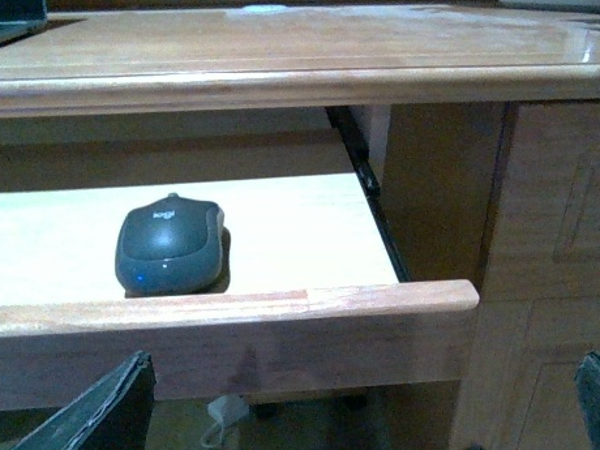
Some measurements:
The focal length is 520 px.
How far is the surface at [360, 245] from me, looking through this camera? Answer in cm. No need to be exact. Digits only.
31
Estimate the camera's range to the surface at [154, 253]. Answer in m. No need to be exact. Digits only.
0.26
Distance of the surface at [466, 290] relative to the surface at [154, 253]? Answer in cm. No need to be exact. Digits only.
15
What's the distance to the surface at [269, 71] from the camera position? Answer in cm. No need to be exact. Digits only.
38
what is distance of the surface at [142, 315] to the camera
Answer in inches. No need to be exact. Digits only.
9
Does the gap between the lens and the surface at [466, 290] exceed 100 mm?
yep
